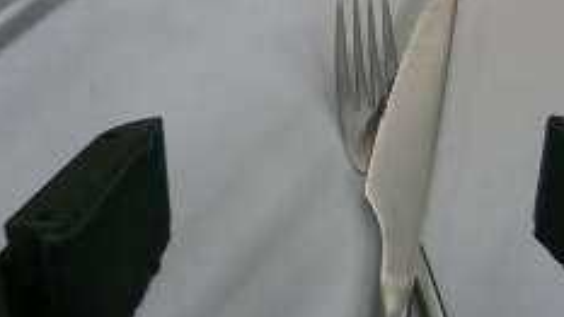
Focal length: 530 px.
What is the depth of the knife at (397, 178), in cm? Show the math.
Physical size ≈ 2.1 cm
Endpoints: (370, 174), (429, 183)
Size in pixels = √((429 − 370)² + (183 − 174)²) = 60 px
Distance = focal length × physical size / size in pixels = 530 × 2.1 / 60 = 18.6 cm
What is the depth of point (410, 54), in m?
0.194
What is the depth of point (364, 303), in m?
0.161
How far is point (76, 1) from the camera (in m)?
0.184
